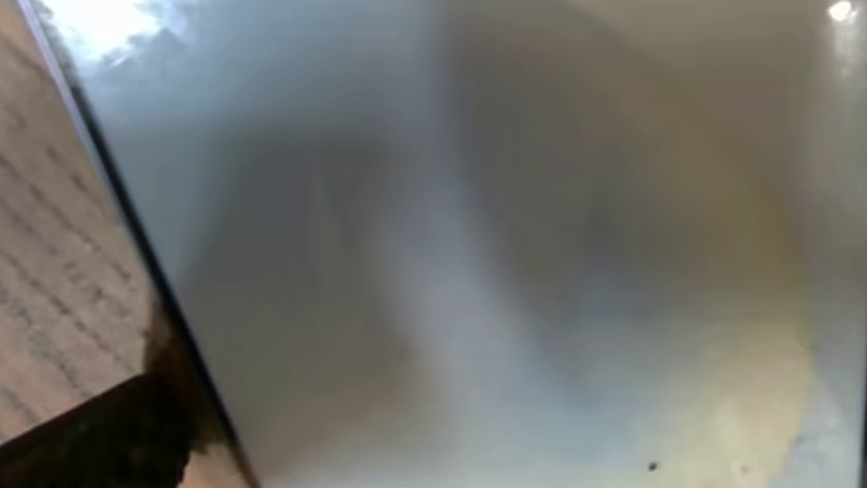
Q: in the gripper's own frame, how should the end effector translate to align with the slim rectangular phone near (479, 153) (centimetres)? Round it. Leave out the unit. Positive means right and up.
[-1, +4]

